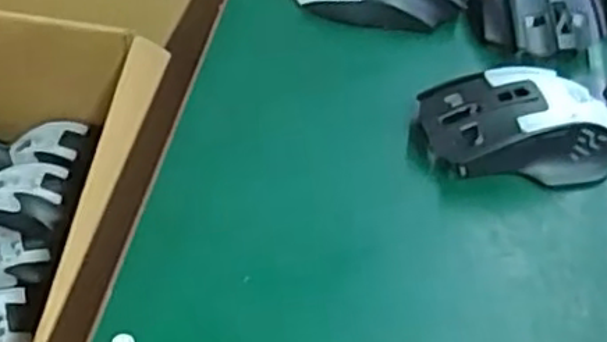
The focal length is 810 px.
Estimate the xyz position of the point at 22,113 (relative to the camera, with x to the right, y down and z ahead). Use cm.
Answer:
(-27.4, -5.6, 76.9)

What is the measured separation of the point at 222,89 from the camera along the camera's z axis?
0.503 meters

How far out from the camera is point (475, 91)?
1.539 ft

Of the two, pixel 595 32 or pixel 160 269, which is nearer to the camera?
pixel 160 269

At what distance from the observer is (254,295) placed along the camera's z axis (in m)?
0.400

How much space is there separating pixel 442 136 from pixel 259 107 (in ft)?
0.357

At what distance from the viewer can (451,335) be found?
0.396 meters

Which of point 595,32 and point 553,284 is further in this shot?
point 595,32

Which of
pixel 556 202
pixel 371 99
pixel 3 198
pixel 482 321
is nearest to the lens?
pixel 482 321

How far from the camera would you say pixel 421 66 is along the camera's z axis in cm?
52.3

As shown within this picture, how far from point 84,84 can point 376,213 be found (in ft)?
1.319

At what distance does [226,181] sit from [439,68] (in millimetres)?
163

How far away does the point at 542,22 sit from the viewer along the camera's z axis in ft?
1.725

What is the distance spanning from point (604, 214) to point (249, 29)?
0.246 m

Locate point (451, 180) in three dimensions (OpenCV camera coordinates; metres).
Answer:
(0.082, 0.005, 0.464)

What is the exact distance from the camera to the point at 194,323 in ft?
1.263

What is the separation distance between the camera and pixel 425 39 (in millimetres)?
541

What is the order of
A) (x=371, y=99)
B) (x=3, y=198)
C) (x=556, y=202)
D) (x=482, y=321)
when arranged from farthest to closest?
1. (x=3, y=198)
2. (x=371, y=99)
3. (x=556, y=202)
4. (x=482, y=321)

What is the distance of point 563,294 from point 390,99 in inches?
5.97

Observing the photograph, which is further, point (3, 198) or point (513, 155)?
point (3, 198)

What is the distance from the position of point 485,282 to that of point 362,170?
0.092 m

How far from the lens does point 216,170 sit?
1.486ft

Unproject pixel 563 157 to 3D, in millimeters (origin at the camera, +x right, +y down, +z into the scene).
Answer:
(141, -7, 463)
